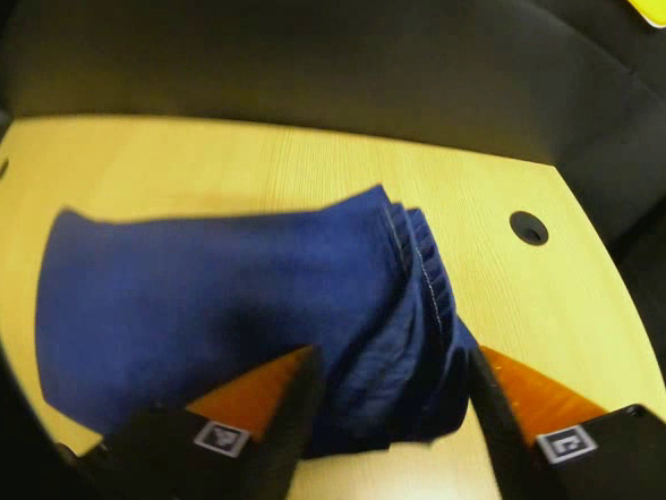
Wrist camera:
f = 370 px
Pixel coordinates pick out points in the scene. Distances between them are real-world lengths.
pixel (521, 443) → pixel (551, 422) length	1.3 centimeters.
estimated 3D distance, pixel (536, 430) to pixel (229, 404)	8.8 centimeters.
pixel (195, 420) camera depth	8.5 centimeters.
pixel (229, 404) rearward offset from pixel (551, 422)	2.4 centimeters.
distance camera to pixel (536, 430)	7.5 centimeters.
nearest pick (pixel (521, 443), pixel (228, 405))	Pixel (521, 443).
pixel (534, 422) depth estimate	7.9 centimeters.
